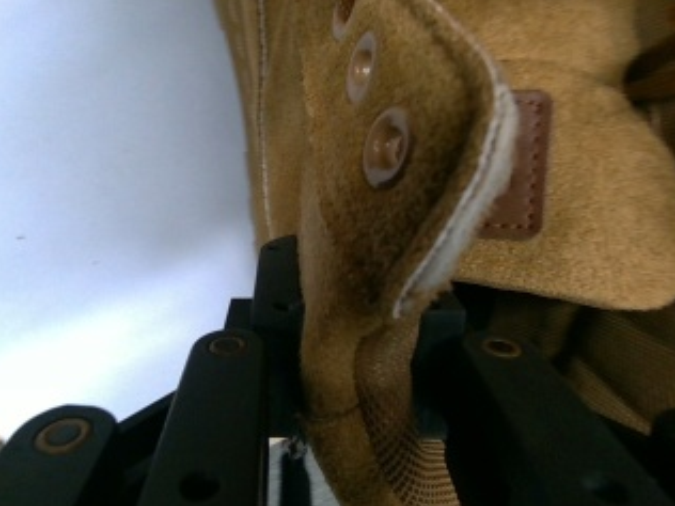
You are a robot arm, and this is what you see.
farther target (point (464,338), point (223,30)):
Point (223,30)
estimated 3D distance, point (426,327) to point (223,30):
6 inches
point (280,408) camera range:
3 inches
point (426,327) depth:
3 inches
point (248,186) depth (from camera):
8 inches
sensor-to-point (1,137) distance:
7 inches
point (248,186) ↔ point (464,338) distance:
6 inches
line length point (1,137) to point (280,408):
7 inches
